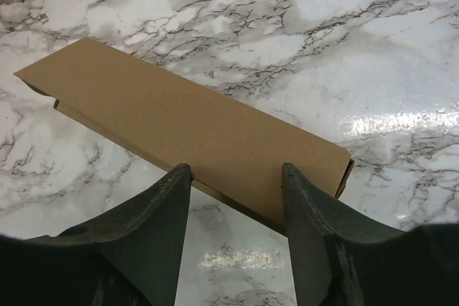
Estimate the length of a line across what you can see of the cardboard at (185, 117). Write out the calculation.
Physical size: about 4.9 cm
Opposite edges: (162, 168), (200, 85)
Apparent size = sqrt((200 - 162)^2 + (168 - 85)^2) = 91 px
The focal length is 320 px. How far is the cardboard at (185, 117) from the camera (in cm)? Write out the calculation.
Depth = focal length * physical size / apparent size = 320 * 4.9 / 91 = 17.2 cm
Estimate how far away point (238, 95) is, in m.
0.271
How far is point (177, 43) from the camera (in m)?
0.290
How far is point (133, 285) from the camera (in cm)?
7.6
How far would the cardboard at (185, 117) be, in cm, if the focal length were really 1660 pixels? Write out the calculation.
Depth = focal length * physical size / apparent size = 1660 * 4.9 / 91 = 89.4 cm
